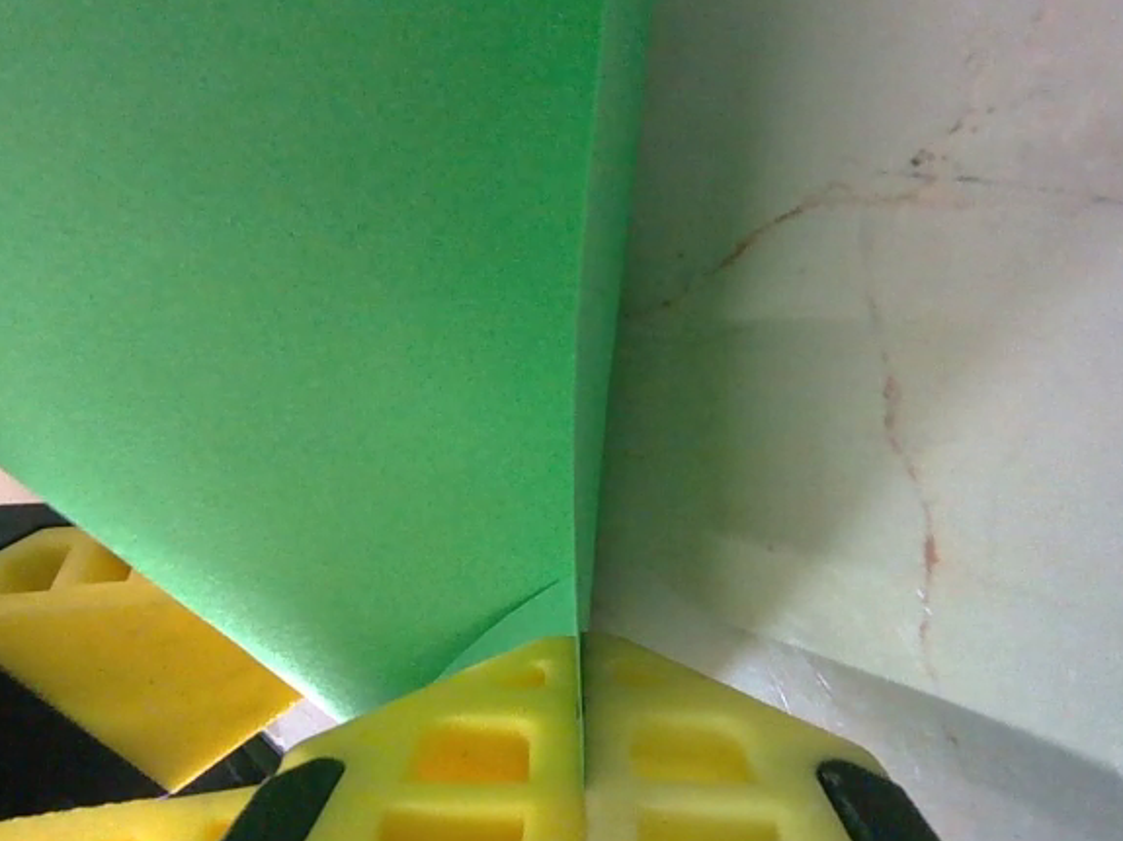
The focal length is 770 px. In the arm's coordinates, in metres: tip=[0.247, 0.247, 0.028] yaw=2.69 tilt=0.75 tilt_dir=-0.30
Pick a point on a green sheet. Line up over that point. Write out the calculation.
Green sheet: pixel (290, 192)
Going straight down, the gripper lands at: (669, 597)
Gap right in the image ≈ -0.040 m
Gap up in the image ≈ 0.053 m
Image right, in the arm's axes = (cos(yaw), sin(yaw)) = (cos(2.69), sin(2.69)) = (-0.900, 0.436)
Image up, in the arm's axes = (-sin(yaw), cos(yaw)) = (-0.436, -0.900)
Move = gap right × image right + gap up × image up = -0.040 × (-0.900, 0.436) + 0.053 × (-0.436, -0.900) = (0.013, -0.065) m
Target = tip + move = (0.247, 0.247) + (0.013, -0.065) = (0.260, 0.182) m
Distance to move = √(0.013² + (-0.065)²) = 0.066 m
Lined up to begin with (within 0.02 m)? 0.066 ≥ 0.02, so no
